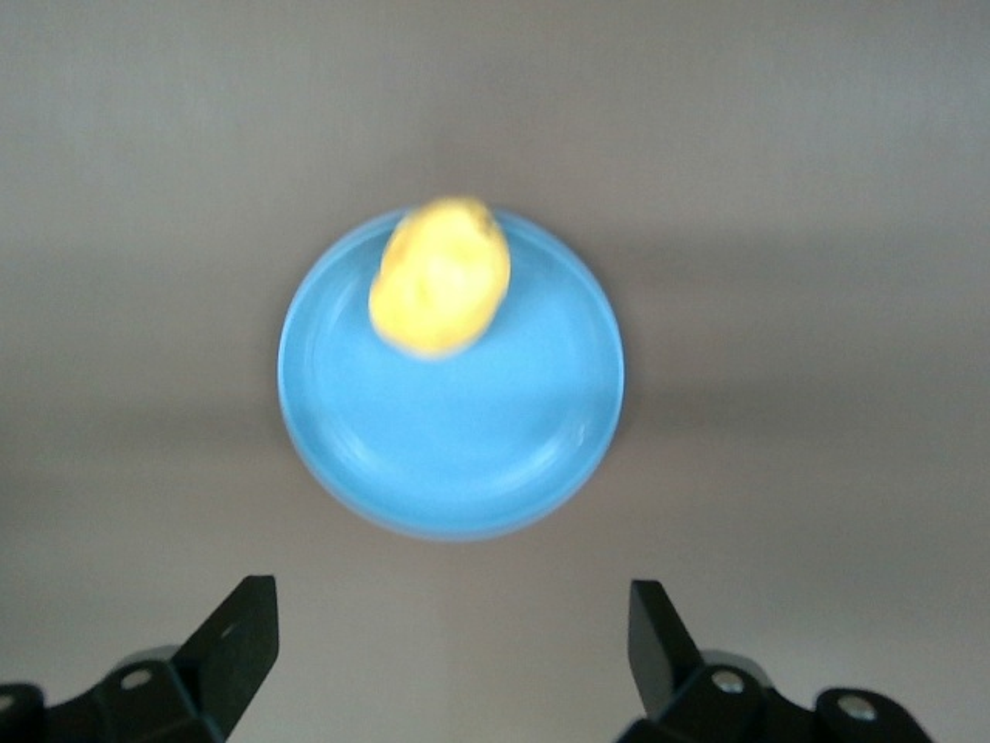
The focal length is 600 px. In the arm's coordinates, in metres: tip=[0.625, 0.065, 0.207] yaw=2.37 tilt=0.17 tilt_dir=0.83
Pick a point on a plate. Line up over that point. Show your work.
Plate: pixel (466, 445)
Spot straight below the gripper: (474, 376)
Gap right in the picture ≈ -0.006 m
Gap up in the picture ≈ -0.044 m
Picture right, in the arm's axes = (cos(yaw), sin(yaw)) = (cos(2.37), sin(2.37)) = (-0.717, 0.697)
Picture up, in the arm's axes = (-sin(yaw), cos(yaw)) = (-0.697, -0.717)
Move = gap right × picture right + gap up × picture up = -0.006 × (-0.717, 0.697) + (-0.044) × (-0.697, -0.717) = (0.035, 0.027) m
Goal = tip + move = (0.625, 0.065) + (0.035, 0.027) = (0.660, 0.092) m
Distance to move = √(0.035² + 0.027²) = 0.044 m
Lined up to begin with (within 0.02 m)? 0.044 ≥ 0.02, so no
